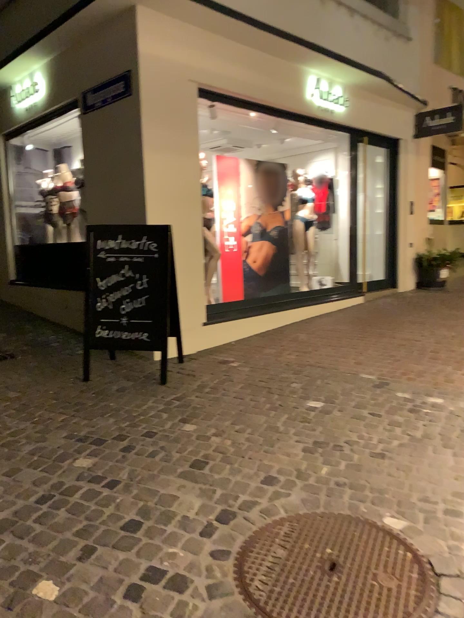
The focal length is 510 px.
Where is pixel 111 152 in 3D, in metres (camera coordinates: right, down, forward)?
(-1.11, -1.40, 4.75)

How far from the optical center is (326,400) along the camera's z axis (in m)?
3.53

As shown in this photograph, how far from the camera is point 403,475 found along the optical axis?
2.54m

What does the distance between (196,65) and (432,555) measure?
14.4 feet

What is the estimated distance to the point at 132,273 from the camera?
3992 millimetres

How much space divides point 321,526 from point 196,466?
77 centimetres

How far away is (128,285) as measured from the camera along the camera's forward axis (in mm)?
3998

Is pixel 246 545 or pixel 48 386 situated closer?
pixel 246 545

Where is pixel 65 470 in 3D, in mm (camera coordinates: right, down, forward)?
(-854, 870, 2637)

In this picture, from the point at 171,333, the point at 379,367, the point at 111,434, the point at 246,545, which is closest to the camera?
the point at 246,545

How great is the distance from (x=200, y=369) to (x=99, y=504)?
2062mm

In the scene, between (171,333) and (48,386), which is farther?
(171,333)

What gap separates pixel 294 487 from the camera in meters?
2.46

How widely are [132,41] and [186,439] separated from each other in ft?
10.9

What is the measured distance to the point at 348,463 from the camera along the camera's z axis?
2.67m

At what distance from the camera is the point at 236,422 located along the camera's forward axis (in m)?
3.21

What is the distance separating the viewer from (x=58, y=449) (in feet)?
9.43

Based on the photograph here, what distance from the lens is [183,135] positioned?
473 centimetres

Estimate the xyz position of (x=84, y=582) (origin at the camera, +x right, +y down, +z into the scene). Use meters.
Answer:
(-0.53, 1.01, 1.85)

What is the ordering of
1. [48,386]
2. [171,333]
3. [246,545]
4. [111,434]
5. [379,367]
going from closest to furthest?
[246,545] < [111,434] < [48,386] < [379,367] < [171,333]

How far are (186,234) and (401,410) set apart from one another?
2509 mm

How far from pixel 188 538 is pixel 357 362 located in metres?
2.67
